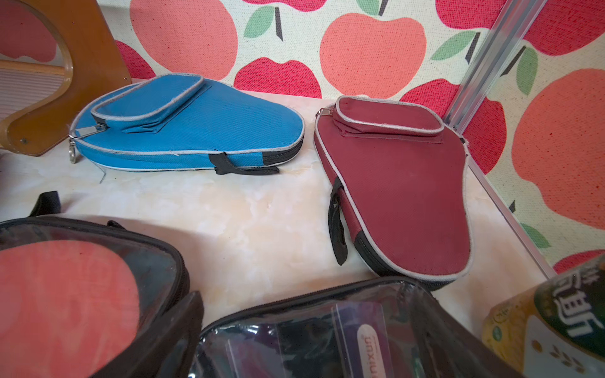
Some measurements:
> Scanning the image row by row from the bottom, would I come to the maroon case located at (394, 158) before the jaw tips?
No.
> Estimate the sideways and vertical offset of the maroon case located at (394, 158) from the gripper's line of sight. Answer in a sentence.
The alignment correction needed for the maroon case located at (394, 158) in the tool frame is 10.2 cm to the right and 0.2 cm up.
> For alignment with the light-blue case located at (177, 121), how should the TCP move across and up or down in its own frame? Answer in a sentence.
Centering the claw on the light-blue case located at (177, 121) means moving it 15.1 cm to the left and 3.7 cm up.
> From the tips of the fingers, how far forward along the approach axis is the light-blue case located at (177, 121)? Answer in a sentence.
Looking down the gripper's axis, the fingertips are behind the light-blue case located at (177, 121) by 18.9 cm.
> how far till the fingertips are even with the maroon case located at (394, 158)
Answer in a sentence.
Counting only the direction the gripper points, the maroon case located at (394, 158) is ahead of the jaw tips by 17.0 cm.
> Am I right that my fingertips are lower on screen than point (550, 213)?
Yes.
